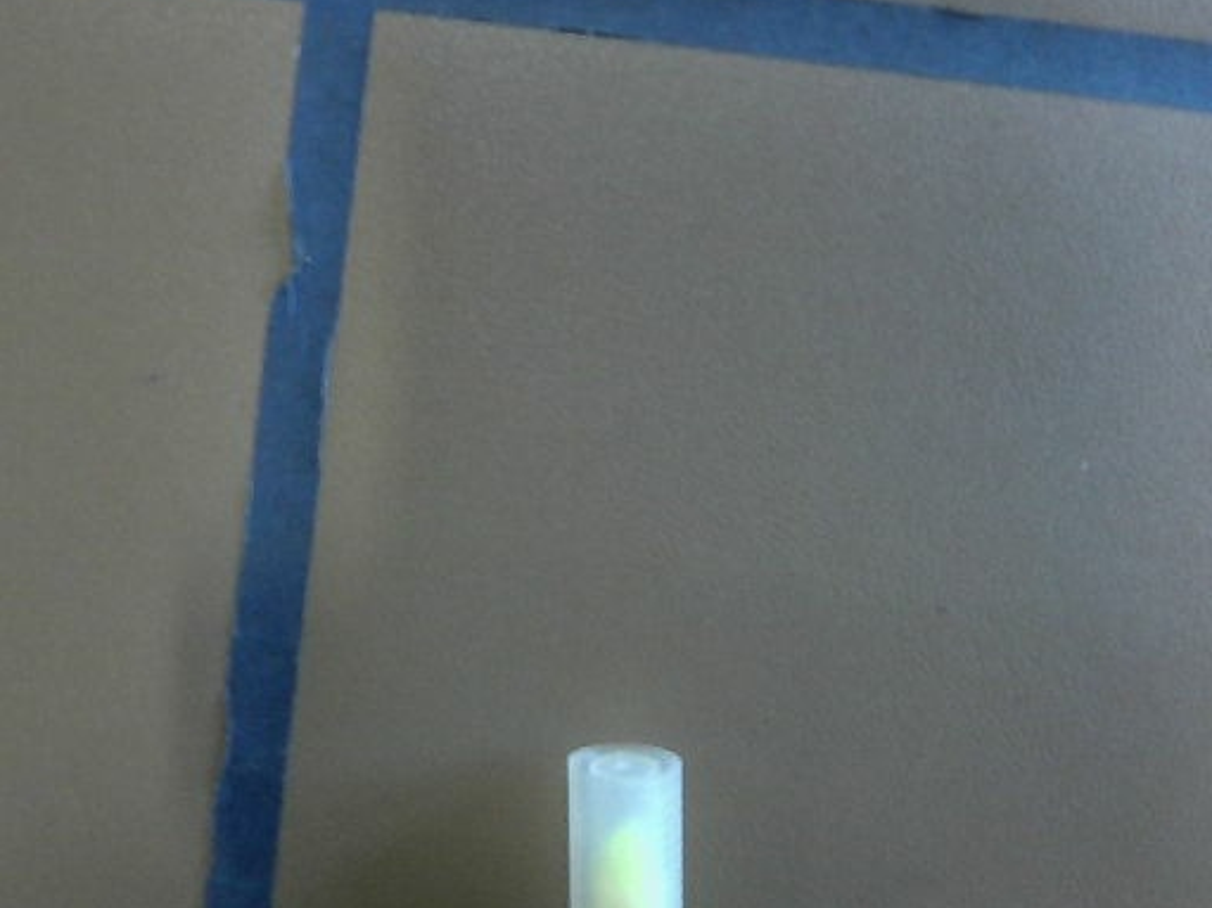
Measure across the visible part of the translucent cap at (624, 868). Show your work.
Physical size ~ 1.4 cm
Edge pixels: (570, 868), (681, 868)
Size in the image = 681 - 570 = 111 px
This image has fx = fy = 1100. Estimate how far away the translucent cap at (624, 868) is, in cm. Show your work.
Depth = focal length * physical size / size in the image = 1100 * 1.4 / 111 = 13.9 cm
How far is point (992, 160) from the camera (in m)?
0.162
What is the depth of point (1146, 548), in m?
0.163
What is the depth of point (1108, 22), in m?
0.162
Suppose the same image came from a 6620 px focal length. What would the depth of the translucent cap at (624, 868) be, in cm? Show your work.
Depth = focal length * physical size / size in the image = 6620 * 1.4 / 111 = 83.5 cm
